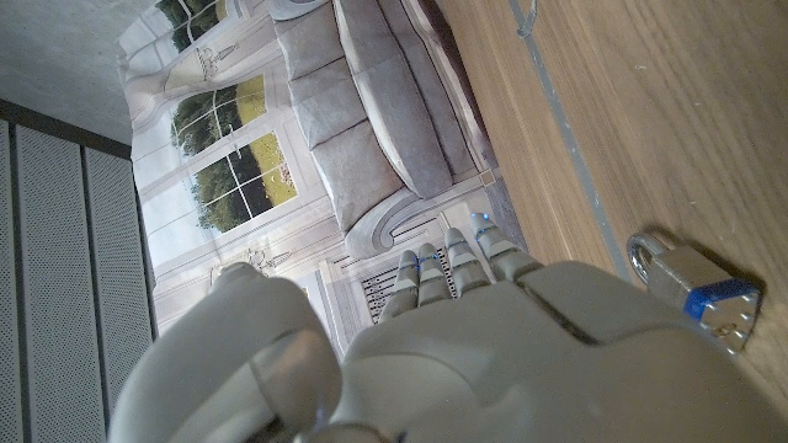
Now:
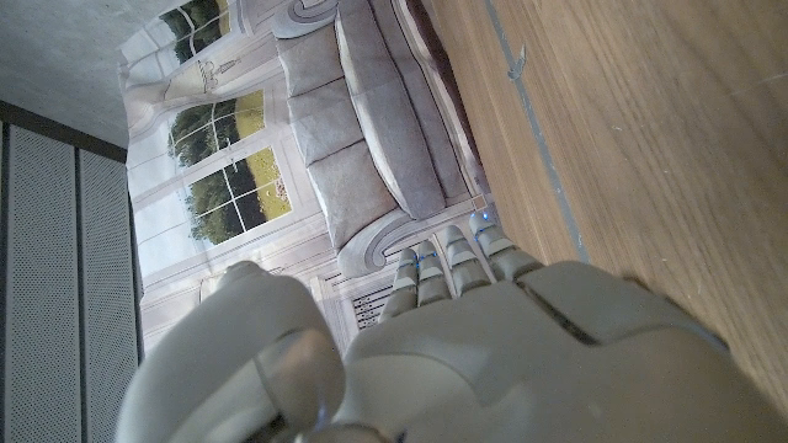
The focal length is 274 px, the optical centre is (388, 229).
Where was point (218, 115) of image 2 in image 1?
[219, 101]
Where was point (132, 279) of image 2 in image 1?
[143, 272]
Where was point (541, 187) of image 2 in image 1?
[553, 150]
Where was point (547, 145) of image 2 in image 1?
[560, 103]
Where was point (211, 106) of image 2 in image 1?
[211, 93]
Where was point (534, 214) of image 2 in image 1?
[547, 181]
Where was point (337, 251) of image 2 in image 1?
[345, 234]
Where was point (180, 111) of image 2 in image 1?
[181, 100]
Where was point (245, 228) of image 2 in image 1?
[252, 214]
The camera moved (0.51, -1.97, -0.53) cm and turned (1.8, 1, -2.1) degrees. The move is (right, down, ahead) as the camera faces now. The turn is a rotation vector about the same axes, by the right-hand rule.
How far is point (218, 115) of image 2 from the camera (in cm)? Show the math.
Match in image 1: (219, 101)
Lens distortion: small, but non-square pixels can throw off triangulation
Depth by eye ≈ 66.4 cm
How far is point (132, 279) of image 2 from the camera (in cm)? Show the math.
Match in image 1: (143, 272)
Lens distortion: small
With the camera's turn undone = (143, 272) rotated by (-1.8, -1, 2.1) degrees = (131, 272)
Disparity in y = 272 - 279 = -7 px, too small to triangulate
Depth by eye ≈ 113.5 cm
